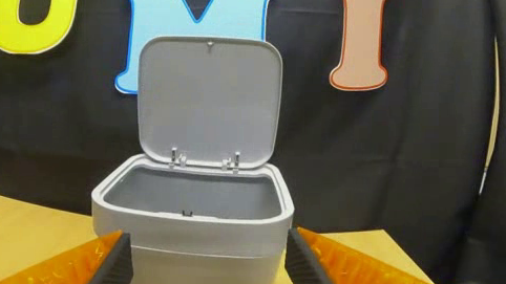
Is the lid near (210, 77) small enough across to fit a 8 cm opening?
Answer:
no
From this vantage point, how far off is the lid near (210, 77)?
Answer:
approximately 43.7 cm
